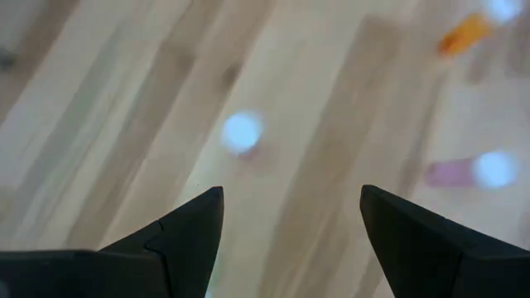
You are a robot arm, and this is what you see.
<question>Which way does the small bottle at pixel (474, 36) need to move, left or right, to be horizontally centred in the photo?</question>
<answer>left</answer>
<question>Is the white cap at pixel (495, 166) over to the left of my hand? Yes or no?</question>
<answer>no</answer>
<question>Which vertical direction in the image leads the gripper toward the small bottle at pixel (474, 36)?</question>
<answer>up</answer>
